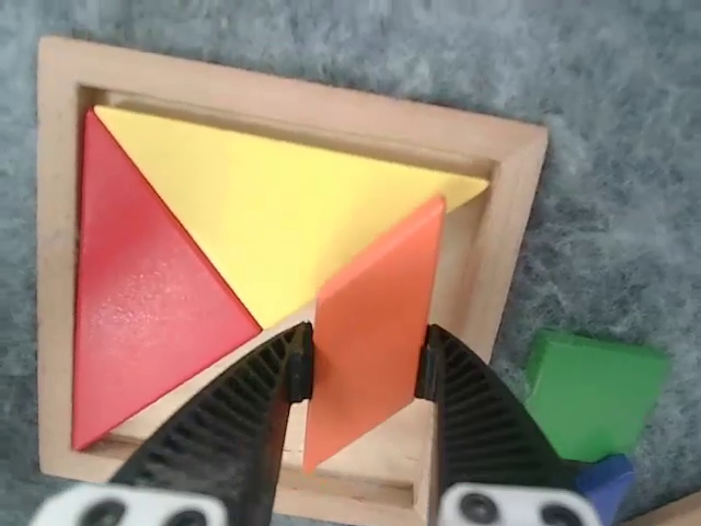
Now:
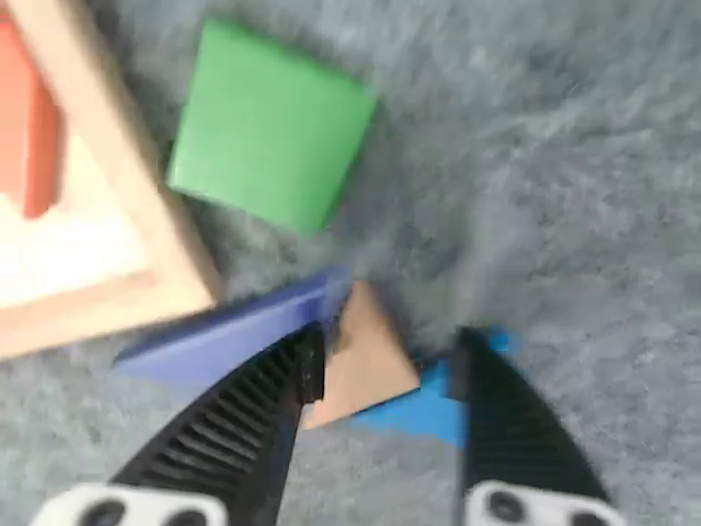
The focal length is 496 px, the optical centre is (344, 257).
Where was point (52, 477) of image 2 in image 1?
out of view
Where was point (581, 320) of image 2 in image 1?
out of view
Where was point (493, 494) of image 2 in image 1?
on the gripper
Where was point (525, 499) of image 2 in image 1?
on the gripper
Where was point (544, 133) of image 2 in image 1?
out of view
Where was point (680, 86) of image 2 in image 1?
out of view
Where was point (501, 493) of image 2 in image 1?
on the gripper
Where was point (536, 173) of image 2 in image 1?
out of view
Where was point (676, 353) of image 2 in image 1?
out of view
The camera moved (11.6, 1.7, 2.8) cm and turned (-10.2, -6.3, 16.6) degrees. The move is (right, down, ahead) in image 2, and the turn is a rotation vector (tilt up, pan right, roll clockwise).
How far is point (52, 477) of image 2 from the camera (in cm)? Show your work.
In image 1: out of view, so can't triangulate
Estimated depth ≈ 16.5 cm
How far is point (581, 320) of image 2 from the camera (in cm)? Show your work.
In image 1: out of view, so can't triangulate
Estimated depth ≈ 12.8 cm
